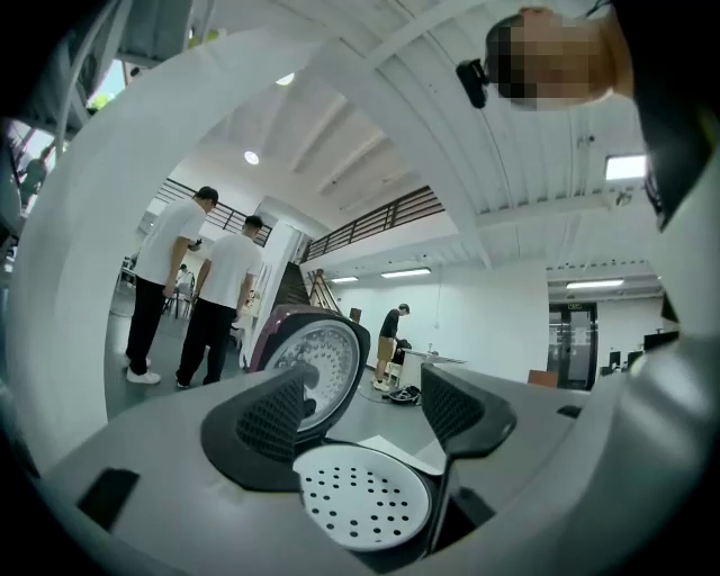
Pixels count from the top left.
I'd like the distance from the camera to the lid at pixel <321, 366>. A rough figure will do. 0.3 metres.
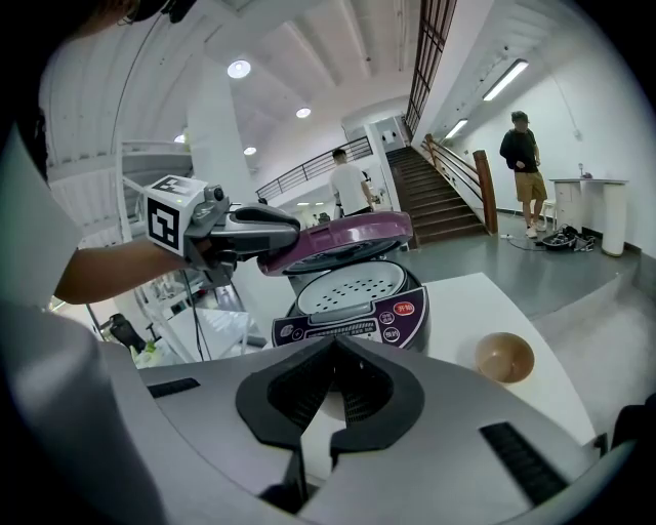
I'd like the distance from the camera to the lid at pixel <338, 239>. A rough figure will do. 0.2 metres.
